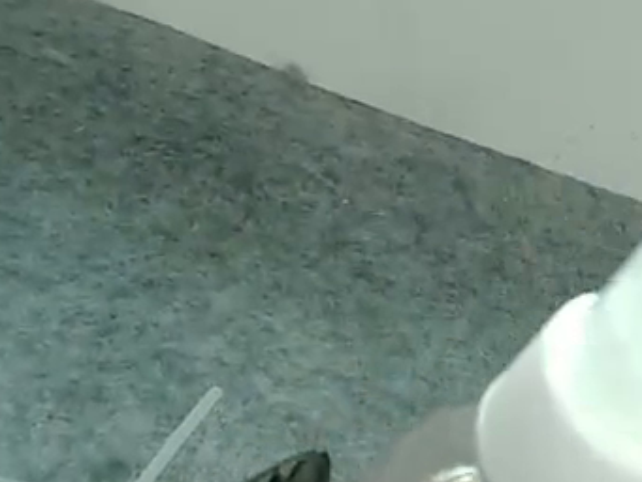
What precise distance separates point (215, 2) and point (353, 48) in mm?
52

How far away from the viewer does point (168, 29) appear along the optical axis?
0.335 metres

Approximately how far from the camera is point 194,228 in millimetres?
265

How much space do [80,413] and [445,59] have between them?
186 mm

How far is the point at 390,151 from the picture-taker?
32.0 centimetres

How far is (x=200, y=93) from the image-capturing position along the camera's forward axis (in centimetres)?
31.3

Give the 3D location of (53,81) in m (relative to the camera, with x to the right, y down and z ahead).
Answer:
(-0.087, -0.052, 0.297)

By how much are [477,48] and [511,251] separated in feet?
0.250

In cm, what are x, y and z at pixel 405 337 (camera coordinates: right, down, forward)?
(2.5, 2.9, 25.4)

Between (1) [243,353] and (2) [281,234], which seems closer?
(1) [243,353]

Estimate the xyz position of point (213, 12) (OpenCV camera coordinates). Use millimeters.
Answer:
(-39, -84, 328)

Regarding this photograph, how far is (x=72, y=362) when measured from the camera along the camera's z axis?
0.720 feet

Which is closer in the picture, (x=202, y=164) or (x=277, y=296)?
(x=277, y=296)

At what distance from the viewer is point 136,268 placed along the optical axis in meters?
0.247

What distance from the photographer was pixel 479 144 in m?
0.339

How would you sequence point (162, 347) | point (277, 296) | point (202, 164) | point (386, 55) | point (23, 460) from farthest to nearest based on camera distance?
point (386, 55) > point (202, 164) > point (277, 296) > point (162, 347) > point (23, 460)

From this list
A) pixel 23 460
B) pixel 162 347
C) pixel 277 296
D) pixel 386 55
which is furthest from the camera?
pixel 386 55

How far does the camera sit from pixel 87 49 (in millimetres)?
314

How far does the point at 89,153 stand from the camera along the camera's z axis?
0.277m

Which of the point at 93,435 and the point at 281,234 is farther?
the point at 281,234

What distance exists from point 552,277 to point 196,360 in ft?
0.435

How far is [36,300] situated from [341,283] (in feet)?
0.284

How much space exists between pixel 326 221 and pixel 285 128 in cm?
4.7
